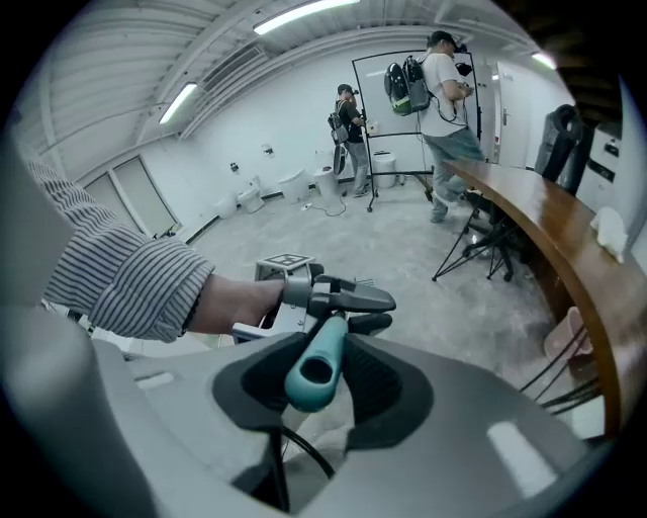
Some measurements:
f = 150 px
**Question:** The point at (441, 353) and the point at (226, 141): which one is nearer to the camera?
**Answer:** the point at (441, 353)

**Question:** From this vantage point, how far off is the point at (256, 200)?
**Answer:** 3.25 m

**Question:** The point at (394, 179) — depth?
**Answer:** 2.35 m

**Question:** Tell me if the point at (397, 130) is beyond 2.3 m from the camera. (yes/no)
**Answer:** no

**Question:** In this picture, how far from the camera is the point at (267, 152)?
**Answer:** 2.95 m

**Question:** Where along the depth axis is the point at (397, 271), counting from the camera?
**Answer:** 1.09 m

